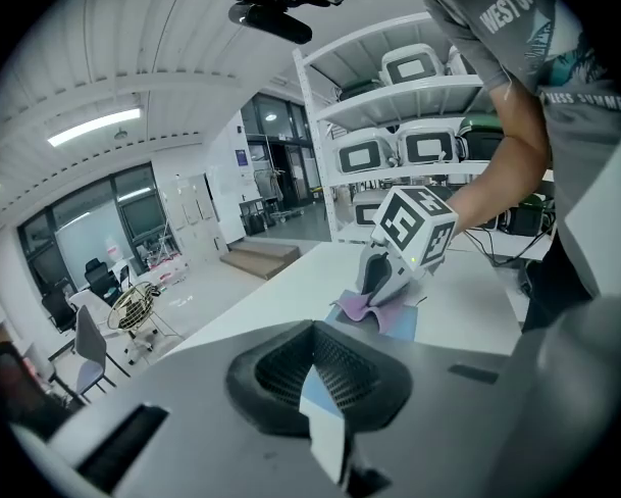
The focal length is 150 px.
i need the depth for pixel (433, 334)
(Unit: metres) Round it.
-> 0.2 meters
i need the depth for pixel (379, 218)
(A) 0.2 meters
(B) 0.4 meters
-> A
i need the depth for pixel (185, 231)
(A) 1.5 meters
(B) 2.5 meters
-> B
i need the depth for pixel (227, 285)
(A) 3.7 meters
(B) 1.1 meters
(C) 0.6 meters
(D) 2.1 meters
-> D
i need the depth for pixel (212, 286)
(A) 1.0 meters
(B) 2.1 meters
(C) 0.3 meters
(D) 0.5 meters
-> B
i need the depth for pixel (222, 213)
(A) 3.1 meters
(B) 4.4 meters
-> A
